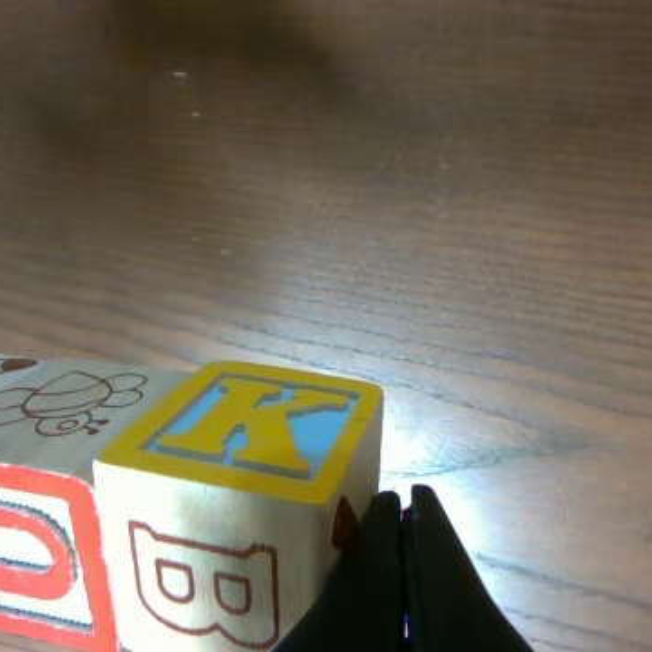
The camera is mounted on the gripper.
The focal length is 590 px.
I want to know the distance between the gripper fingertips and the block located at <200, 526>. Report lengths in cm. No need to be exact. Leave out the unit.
3
